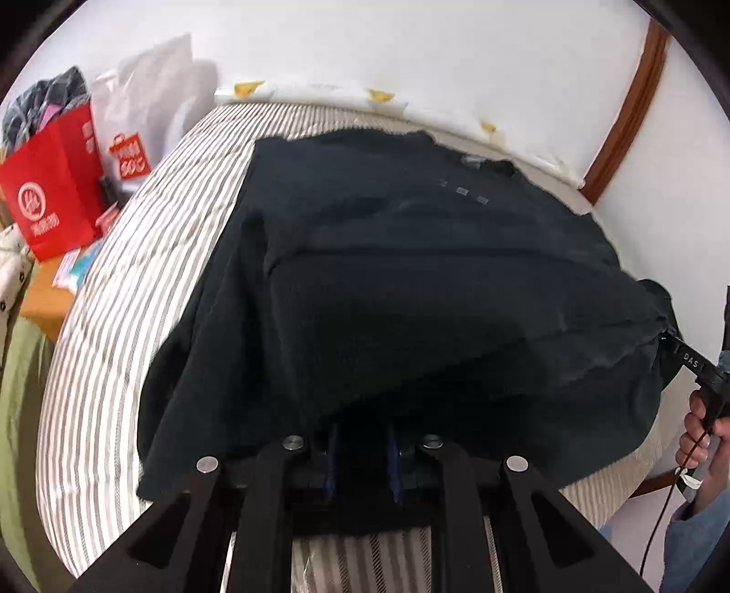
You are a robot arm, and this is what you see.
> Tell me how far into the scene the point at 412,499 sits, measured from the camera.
64 mm
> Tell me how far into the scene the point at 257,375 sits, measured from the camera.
113 mm
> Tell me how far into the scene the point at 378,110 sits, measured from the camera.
392 mm
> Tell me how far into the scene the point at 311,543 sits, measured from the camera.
91 mm
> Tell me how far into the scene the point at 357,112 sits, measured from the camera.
396 mm
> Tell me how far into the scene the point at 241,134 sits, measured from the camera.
276 mm
